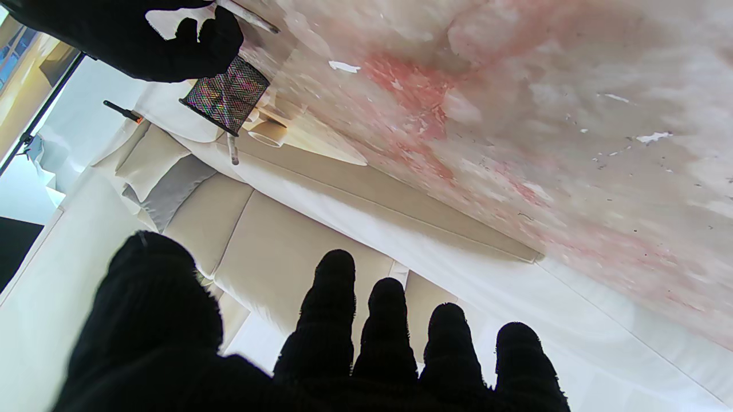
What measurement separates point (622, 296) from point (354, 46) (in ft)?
1.592

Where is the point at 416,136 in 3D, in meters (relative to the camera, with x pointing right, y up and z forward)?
(0.047, 0.077, 0.323)

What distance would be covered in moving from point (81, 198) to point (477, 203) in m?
1.010

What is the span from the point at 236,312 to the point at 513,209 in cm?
55.1

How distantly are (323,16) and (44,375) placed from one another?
3.239ft

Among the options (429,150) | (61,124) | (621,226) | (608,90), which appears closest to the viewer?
(608,90)

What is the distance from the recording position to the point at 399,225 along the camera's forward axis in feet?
1.911

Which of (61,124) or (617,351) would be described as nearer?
(617,351)

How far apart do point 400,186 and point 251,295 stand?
37.2 centimetres

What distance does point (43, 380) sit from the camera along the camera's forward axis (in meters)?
0.686

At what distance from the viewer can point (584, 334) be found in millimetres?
449

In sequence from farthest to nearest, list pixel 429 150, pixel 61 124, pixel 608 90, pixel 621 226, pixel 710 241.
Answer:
pixel 61 124 → pixel 429 150 → pixel 621 226 → pixel 710 241 → pixel 608 90

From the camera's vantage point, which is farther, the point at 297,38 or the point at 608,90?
the point at 297,38

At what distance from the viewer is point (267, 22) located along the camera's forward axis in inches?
10.45

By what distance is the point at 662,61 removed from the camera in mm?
105

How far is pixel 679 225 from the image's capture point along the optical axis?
19.3cm

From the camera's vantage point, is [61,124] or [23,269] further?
[61,124]

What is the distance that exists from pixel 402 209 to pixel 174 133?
682 millimetres

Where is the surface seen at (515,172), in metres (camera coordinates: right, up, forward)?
(0.122, 0.032, 0.264)

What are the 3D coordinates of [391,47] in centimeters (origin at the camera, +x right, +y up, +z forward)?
(1.3, 10.1, 19.4)

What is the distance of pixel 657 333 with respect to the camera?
1.390 feet

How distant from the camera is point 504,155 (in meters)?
0.245

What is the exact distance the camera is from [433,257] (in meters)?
0.544
